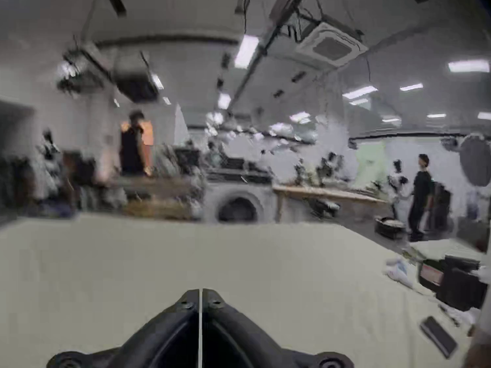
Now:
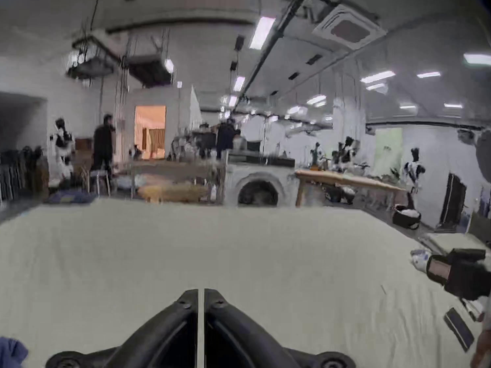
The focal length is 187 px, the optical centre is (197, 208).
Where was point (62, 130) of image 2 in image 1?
[49, 142]
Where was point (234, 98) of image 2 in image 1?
[220, 115]
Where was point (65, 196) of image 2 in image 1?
[51, 208]
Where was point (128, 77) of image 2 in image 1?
[116, 91]
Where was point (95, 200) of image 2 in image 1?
[82, 213]
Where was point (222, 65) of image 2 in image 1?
[208, 82]
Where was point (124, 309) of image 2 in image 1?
[97, 313]
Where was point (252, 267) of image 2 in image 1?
[216, 279]
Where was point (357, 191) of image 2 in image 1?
[339, 205]
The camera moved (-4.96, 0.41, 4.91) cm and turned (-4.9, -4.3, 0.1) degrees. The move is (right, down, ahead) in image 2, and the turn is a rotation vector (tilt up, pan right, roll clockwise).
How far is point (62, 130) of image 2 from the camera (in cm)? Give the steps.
In image 1: (49, 142)
Lens distortion: too large to triangulate
Depth ≈ 273.9 cm
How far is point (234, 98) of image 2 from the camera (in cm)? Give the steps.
In image 1: (220, 115)
Lens distortion: too large to triangulate
Depth ≈ 747.8 cm
